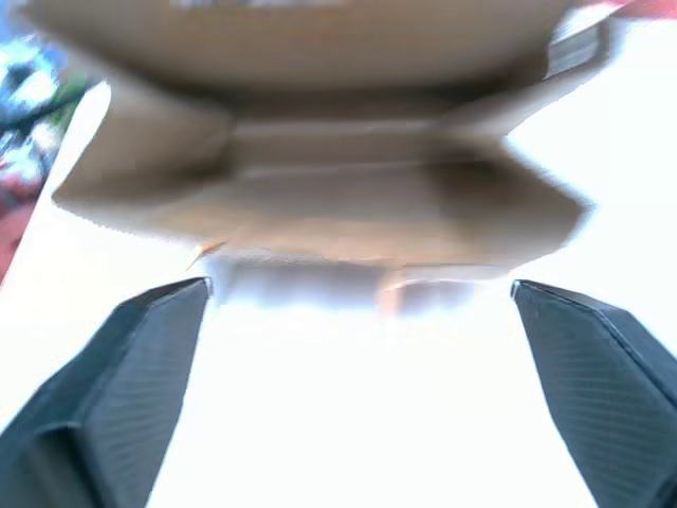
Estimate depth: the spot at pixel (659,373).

6.0 cm

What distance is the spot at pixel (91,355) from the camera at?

6.3 cm

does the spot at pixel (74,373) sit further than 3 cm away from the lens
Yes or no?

yes

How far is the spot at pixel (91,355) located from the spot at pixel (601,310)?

8.6 cm

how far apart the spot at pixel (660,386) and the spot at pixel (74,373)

8.5 cm

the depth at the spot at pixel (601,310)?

7.4 cm

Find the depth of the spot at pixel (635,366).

6.3 cm

